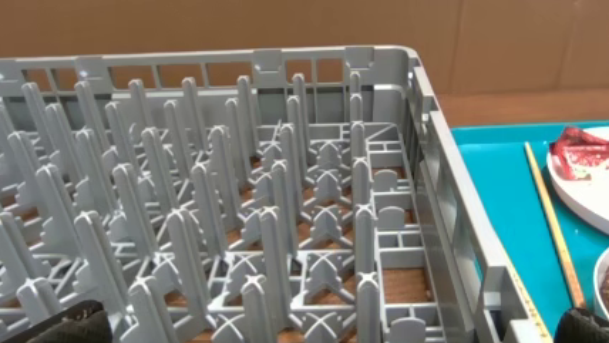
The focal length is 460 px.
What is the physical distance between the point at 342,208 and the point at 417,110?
105 millimetres

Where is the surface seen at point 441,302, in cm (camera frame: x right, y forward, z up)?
(8.2, 27.2, -7.8)

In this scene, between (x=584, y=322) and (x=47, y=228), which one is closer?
(x=584, y=322)

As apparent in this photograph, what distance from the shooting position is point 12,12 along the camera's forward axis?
57.2 centimetres

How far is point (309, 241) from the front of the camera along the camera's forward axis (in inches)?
13.75

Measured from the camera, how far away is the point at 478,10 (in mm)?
541

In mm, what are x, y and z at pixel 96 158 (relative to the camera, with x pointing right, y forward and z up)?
(-168, 384, 11)

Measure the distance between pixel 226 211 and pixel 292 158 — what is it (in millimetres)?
69

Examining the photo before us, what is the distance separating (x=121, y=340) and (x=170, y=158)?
20.7 centimetres

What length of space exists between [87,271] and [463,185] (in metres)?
0.25

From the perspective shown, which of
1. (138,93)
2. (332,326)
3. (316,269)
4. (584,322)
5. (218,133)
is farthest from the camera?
(138,93)

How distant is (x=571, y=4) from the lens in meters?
0.53

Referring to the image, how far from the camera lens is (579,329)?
0.08 meters

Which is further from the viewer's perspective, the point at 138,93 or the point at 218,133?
the point at 138,93

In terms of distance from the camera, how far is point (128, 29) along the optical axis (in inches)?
22.65

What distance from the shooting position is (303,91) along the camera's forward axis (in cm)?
43.6

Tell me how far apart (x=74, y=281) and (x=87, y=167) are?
9.5 cm

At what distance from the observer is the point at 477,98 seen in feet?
1.92

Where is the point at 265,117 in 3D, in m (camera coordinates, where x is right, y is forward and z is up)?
(-0.041, 0.502, 0.058)

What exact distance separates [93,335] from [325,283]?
232 millimetres

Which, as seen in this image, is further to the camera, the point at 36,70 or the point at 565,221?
the point at 36,70

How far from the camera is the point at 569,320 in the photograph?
88 mm

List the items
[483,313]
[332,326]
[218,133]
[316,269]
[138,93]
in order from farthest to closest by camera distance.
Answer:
[138,93] → [218,133] → [316,269] → [332,326] → [483,313]
